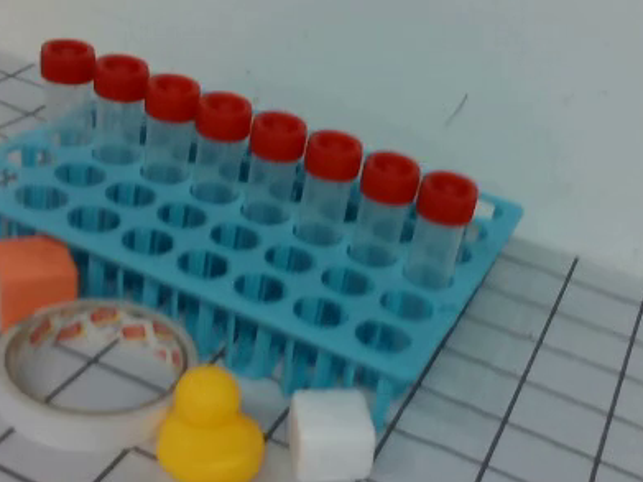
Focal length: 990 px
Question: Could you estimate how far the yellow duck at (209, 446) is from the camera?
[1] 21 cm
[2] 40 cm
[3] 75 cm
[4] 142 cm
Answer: [2]

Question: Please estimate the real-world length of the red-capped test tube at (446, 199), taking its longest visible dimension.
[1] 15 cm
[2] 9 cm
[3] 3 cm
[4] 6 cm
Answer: [4]

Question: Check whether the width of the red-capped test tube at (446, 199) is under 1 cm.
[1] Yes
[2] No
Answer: [2]

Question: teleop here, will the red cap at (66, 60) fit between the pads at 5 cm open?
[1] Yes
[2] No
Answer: [1]

